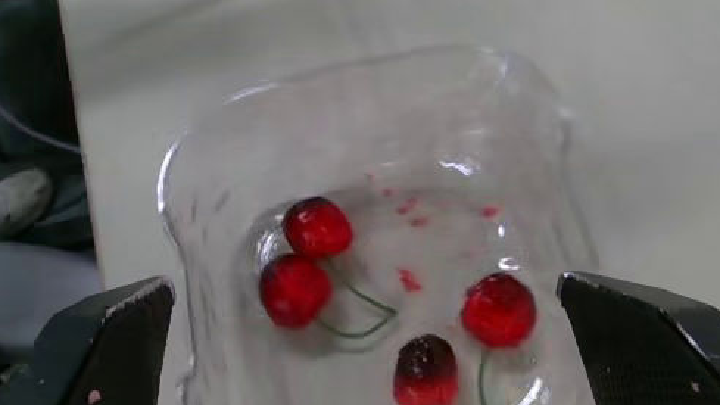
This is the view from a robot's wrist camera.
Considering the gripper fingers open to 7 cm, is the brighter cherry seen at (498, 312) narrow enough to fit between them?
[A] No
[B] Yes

B

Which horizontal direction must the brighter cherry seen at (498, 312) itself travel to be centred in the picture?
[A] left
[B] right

A

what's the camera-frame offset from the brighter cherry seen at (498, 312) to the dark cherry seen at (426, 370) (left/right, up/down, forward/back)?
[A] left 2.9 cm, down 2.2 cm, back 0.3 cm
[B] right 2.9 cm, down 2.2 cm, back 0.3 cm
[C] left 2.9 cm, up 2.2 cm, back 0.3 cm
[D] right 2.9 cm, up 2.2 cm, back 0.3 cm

A

